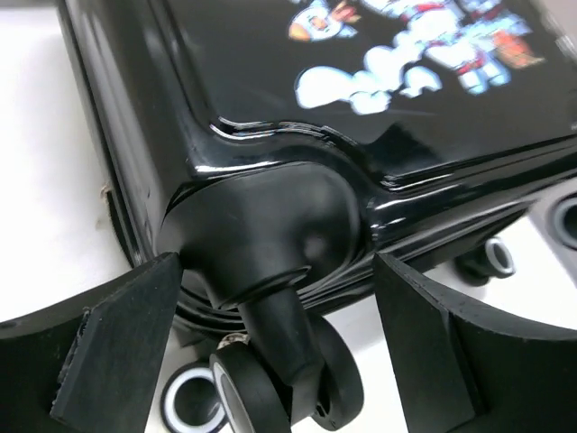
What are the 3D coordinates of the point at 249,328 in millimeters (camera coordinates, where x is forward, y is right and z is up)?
(142, -17, -43)

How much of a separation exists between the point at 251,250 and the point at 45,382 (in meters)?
0.076

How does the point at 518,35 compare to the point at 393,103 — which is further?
the point at 518,35

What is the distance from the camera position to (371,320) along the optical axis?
390 mm

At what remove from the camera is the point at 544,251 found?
1.753 feet

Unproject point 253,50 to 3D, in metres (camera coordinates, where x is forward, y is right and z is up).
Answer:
(0.168, -0.018, 0.082)

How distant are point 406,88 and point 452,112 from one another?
32mm

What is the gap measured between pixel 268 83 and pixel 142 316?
11.3cm

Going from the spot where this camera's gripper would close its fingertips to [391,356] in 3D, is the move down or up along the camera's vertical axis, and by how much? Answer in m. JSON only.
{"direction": "down", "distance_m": 0.032}

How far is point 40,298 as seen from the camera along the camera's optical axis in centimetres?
29.4

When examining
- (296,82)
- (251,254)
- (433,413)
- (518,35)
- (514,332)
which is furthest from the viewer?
(518,35)

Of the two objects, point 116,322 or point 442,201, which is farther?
point 442,201

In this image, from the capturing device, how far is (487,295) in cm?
45.9

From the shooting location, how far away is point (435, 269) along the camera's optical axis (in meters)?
0.445

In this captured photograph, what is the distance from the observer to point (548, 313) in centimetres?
48.4

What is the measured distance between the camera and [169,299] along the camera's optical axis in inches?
5.30

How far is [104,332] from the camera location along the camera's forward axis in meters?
0.088

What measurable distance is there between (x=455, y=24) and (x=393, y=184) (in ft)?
0.538

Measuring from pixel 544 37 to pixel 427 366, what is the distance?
1.074ft

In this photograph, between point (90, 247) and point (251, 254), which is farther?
point (90, 247)

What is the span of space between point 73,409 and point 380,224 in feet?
0.422

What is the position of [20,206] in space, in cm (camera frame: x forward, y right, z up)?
(31.6, -24.5, 1.4)

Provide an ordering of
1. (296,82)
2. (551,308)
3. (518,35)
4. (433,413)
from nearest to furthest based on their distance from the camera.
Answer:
(433,413), (296,82), (518,35), (551,308)

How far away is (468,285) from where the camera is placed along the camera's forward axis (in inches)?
17.80

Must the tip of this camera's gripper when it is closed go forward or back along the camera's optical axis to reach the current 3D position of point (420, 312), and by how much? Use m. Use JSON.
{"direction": "back", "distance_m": 0.052}

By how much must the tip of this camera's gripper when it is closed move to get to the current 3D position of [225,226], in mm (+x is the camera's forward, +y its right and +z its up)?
(-16, -19, 14)

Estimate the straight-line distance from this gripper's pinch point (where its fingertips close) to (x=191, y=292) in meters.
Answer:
0.054
